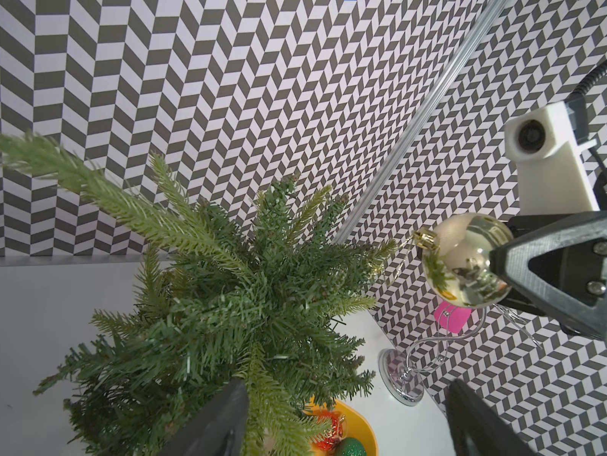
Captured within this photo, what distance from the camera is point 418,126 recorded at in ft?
2.44

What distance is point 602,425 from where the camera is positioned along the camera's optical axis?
19.09 inches

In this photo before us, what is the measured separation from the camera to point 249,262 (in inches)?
8.59

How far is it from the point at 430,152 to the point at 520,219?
0.62 metres

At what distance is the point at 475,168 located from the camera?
652mm

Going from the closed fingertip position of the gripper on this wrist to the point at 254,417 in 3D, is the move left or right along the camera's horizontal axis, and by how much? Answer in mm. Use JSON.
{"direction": "left", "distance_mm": 41}

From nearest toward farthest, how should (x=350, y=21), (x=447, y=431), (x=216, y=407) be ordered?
1. (x=216, y=407)
2. (x=350, y=21)
3. (x=447, y=431)

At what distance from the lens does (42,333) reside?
0.39m

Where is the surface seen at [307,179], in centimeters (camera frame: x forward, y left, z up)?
(69.1, -1.6, 11.9)

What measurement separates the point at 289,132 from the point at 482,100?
0.52 meters

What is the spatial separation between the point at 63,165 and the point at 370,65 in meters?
0.60

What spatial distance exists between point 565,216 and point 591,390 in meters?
0.66

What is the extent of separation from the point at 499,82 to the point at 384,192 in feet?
1.28

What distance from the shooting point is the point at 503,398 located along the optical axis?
24.05 inches

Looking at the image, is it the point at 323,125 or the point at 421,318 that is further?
the point at 421,318

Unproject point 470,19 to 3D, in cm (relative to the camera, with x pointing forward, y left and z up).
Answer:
(62.1, -42.2, 49.1)

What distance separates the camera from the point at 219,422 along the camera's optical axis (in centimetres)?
7.2

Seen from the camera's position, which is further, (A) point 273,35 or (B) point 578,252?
(A) point 273,35

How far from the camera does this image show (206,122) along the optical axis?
1.535ft

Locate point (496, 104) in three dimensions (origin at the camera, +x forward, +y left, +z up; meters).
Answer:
(0.618, -0.495, 0.295)

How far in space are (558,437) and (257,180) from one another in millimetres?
910

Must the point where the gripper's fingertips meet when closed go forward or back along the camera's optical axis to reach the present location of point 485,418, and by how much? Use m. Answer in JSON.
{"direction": "back", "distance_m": 0.029}

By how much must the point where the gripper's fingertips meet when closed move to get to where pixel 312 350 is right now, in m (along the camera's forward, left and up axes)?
(0.118, 0.000, -0.044)

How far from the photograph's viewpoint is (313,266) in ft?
0.69

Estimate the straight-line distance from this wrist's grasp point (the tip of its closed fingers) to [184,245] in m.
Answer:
0.11

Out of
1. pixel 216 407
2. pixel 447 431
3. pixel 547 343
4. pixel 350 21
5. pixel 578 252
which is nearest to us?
pixel 216 407

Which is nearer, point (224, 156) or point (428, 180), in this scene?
point (224, 156)
